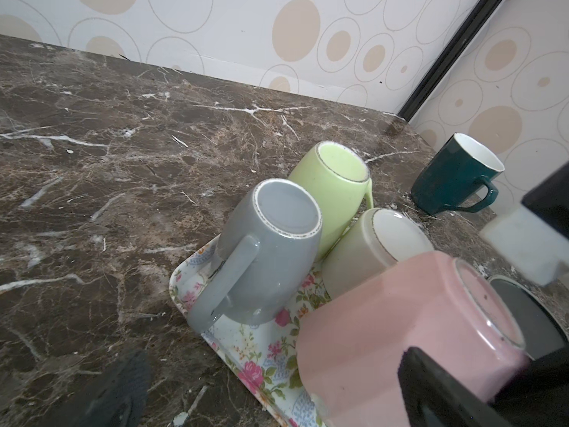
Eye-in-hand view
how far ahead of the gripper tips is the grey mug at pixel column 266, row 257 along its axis 7.7 cm
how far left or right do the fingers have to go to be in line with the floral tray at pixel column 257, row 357 1.0 cm to the left
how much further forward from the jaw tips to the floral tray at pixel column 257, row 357 8.0 cm
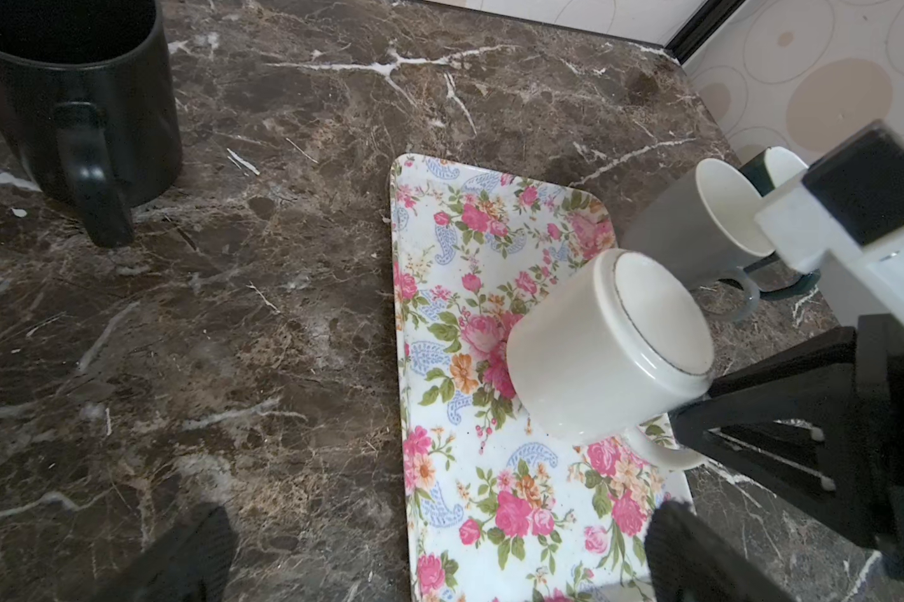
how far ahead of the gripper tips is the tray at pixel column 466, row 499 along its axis 11.4 cm
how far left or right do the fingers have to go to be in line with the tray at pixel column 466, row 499 2.0 cm to the right
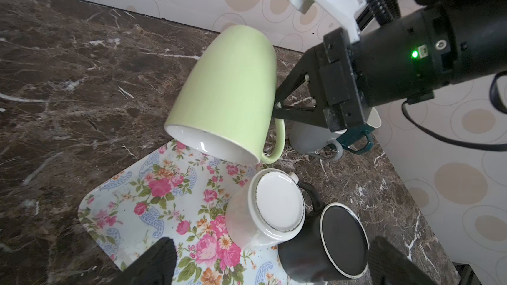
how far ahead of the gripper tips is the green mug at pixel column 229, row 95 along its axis 9.1 cm
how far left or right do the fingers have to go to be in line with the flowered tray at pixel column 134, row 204 16.1 cm to the left
